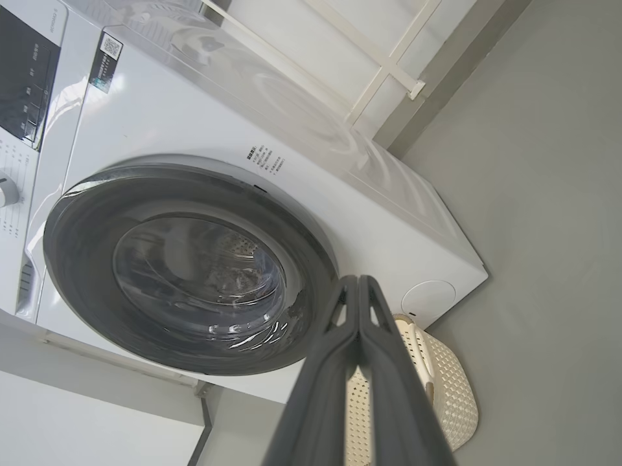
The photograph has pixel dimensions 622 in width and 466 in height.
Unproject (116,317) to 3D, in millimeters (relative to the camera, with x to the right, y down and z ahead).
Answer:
(-338, 148, 597)

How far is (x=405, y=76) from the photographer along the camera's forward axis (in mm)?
1033

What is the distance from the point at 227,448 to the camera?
1.386 meters

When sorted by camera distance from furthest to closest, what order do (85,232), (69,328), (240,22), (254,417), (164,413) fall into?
(164,413), (254,417), (240,22), (69,328), (85,232)

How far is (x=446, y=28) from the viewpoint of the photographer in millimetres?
1104

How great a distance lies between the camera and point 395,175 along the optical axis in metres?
0.647

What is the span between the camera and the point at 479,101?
907mm

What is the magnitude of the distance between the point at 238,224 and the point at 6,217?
355 mm

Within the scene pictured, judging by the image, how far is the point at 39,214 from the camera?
19.80 inches

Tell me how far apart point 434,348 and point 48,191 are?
0.614 m

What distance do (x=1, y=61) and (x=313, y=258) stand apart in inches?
17.92

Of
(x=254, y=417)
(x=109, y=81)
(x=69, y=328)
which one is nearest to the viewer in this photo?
(x=109, y=81)

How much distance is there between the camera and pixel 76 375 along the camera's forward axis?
170.9 cm

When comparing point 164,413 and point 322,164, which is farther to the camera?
point 164,413

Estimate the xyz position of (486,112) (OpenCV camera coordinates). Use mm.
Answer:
(493, -342, 848)

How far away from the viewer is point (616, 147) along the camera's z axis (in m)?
0.460

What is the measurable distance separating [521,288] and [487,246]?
0.432 feet

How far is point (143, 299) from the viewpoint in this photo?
2.014 feet

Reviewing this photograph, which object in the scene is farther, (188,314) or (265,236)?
(188,314)

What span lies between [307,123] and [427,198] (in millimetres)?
306

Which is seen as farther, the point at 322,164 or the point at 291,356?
the point at 291,356

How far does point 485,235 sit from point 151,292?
66.5 centimetres

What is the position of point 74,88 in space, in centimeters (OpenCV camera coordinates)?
(-28.2, -17.4, 40.5)
